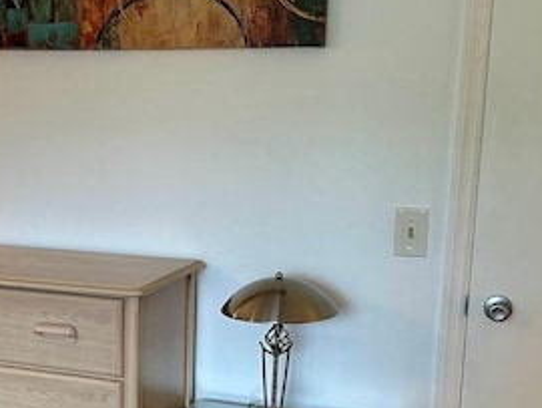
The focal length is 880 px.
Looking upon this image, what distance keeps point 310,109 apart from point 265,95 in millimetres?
123

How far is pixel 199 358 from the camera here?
2.48 m

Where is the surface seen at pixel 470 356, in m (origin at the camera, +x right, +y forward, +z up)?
(0.50, 2.29, -0.39)

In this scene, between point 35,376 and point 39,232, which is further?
point 39,232

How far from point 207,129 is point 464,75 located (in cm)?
67

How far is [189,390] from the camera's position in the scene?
8.05 feet

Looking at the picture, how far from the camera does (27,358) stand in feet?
6.94

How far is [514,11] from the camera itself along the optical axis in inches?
87.5

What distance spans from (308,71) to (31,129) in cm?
82

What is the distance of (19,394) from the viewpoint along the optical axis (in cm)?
212

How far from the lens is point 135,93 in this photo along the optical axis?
8.12 feet

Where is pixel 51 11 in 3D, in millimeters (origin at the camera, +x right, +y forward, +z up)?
(-621, 2483, 544)

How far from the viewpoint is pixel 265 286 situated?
218 centimetres

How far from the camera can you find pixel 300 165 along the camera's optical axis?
2391 mm

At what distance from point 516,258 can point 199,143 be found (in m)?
0.86

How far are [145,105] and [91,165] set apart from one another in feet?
0.78

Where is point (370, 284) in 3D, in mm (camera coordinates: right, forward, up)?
(256, 2369, -213)

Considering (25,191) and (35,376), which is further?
(25,191)

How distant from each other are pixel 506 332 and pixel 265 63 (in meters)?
0.92

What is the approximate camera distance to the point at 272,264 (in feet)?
7.94
